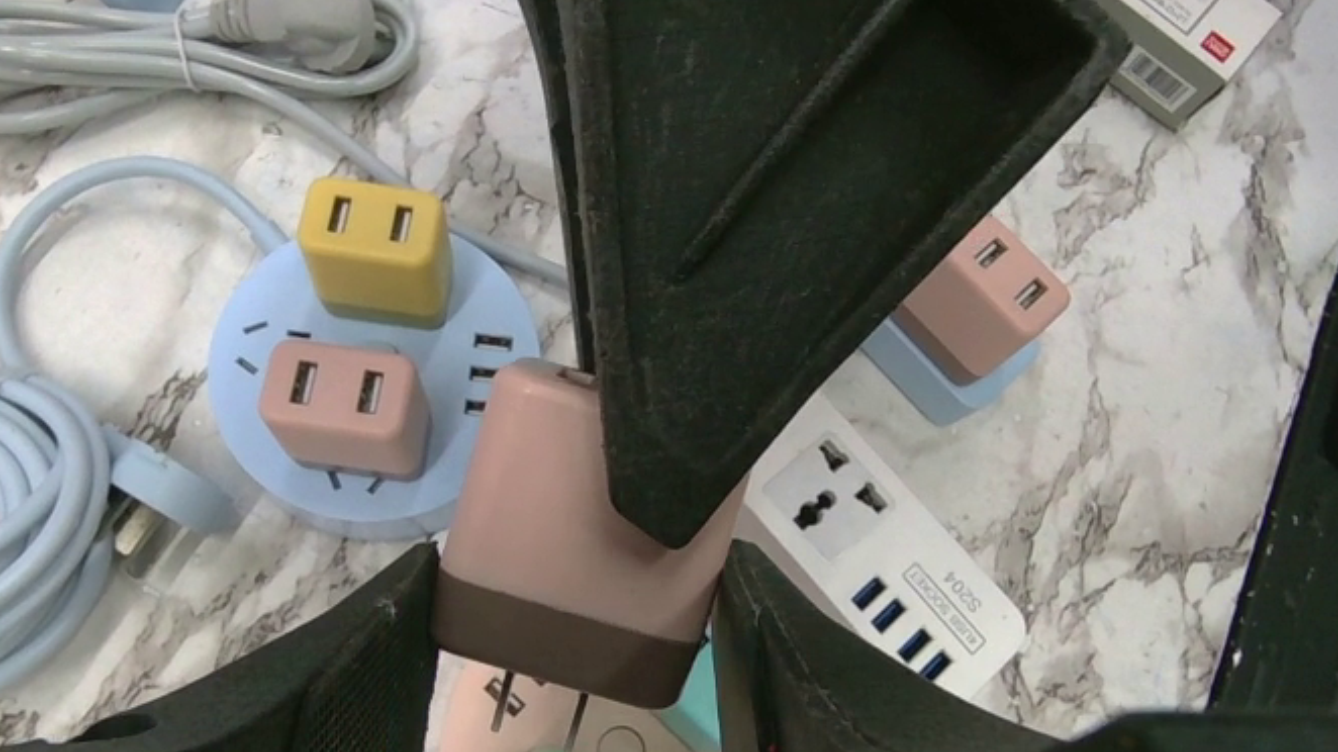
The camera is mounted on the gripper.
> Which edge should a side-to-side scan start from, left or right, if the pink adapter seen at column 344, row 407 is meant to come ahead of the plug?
left
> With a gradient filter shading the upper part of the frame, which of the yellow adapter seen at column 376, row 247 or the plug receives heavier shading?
the yellow adapter
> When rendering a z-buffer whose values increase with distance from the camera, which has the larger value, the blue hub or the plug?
the blue hub
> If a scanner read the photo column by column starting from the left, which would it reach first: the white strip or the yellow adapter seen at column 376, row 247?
the yellow adapter
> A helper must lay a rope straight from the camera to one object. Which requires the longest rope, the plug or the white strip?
the white strip
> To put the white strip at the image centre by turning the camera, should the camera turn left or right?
right
